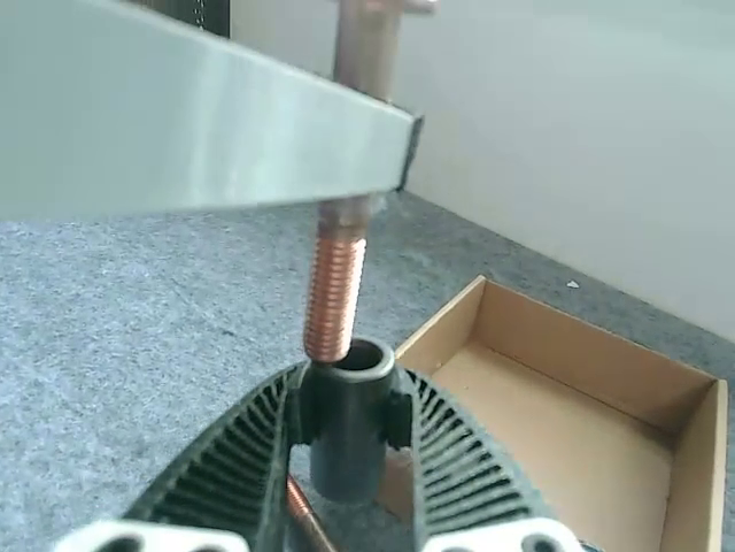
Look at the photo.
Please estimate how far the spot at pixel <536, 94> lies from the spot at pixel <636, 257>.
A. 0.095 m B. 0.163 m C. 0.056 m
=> B. 0.163 m
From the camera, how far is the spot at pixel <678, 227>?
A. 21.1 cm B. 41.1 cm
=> B. 41.1 cm
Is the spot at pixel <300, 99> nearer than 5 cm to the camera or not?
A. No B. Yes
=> A. No
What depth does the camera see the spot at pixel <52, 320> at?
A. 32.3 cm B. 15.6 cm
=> A. 32.3 cm
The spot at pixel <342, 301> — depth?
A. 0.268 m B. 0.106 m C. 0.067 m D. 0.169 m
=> B. 0.106 m
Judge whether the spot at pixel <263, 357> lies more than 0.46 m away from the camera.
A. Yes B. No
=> B. No
